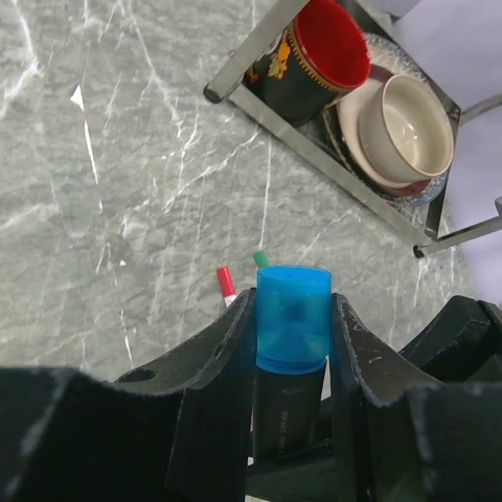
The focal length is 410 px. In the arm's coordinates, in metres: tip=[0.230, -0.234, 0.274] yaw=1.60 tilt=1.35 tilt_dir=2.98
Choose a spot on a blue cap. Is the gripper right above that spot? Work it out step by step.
Blue cap: at (292, 293)
Where the gripper would land: (297, 302)
Offset right in the image: about -0.010 m
Offset up in the image: about -0.001 m
Image right, in the arm's axes = (cos(yaw), sin(yaw)) = (cos(1.60), sin(1.60)) = (-0.029, 1.000)
Image up, in the arm's axes = (-sin(yaw), cos(yaw)) = (-1.000, -0.029)
Move = offset right * image right + offset up * image up = -0.010 * (-0.029, 1.000) + (-0.001) * (-1.000, -0.029) = (0.001, -0.010) m
New position = tip + move = (0.230, -0.234) + (0.001, -0.010) = (0.231, -0.244) m
Length of the move = sqrt(0.001^2 + (-0.010)^2) = 0.010 m
Lined up (within 0.02 m)? 0.010 < 0.02, so yes
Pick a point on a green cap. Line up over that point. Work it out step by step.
Green cap: at (259, 256)
Where the gripper would land: (297, 302)
Offset right in the image: about 0.137 m (measured in the arm's xy plane; from this camera angle, the point appears left of the landing spot)
Offset up in the image: about 0.132 m
Image right, in the arm's axes = (cos(yaw), sin(yaw)) = (cos(1.60), sin(1.60)) = (-0.029, 1.000)
Image up, in the arm's axes = (-sin(yaw), cos(yaw)) = (-1.000, -0.029)
Move = offset right * image right + offset up * image up = 0.137 * (-0.029, 1.000) + 0.132 * (-1.000, -0.029) = (-0.136, 0.133) m
New position = tip + move = (0.230, -0.234) + (-0.136, 0.133) = (0.094, -0.101) m
Length of the move = sqrt((-0.136)^2 + 0.133^2) = 0.190 m
Lined up before the move (within 0.02 m)? 0.190 >= 0.02, so no
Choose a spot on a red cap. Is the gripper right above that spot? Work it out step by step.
Red cap: at (225, 279)
Where the gripper would land: (297, 302)
Offset right in the image: about 0.097 m (measured in the arm's xy plane; from this camera angle, the point appears left of the landing spot)
Offset up in the image: about 0.096 m
Image right, in the arm's axes = (cos(yaw), sin(yaw)) = (cos(1.60), sin(1.60)) = (-0.029, 1.000)
Image up, in the arm's axes = (-sin(yaw), cos(yaw)) = (-1.000, -0.029)
Move = offset right * image right + offset up * image up = 0.097 * (-0.029, 1.000) + 0.096 * (-1.000, -0.029) = (-0.099, 0.094) m
New position = tip + move = (0.230, -0.234) + (-0.099, 0.094) = (0.131, -0.140) m
Length of the move = sqrt((-0.099)^2 + 0.094^2) = 0.137 m
Lined up (within 0.02 m)? 0.137 >= 0.02, so no
